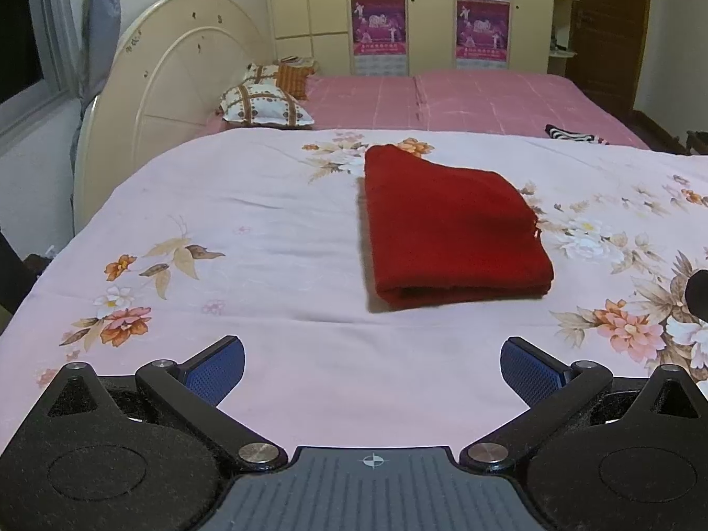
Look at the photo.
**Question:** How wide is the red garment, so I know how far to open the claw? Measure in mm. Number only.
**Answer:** 219

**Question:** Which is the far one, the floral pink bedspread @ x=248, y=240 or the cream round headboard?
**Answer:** cream round headboard

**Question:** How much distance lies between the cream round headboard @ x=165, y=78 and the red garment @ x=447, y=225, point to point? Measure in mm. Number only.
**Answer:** 1331

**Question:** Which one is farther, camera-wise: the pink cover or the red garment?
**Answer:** pink cover

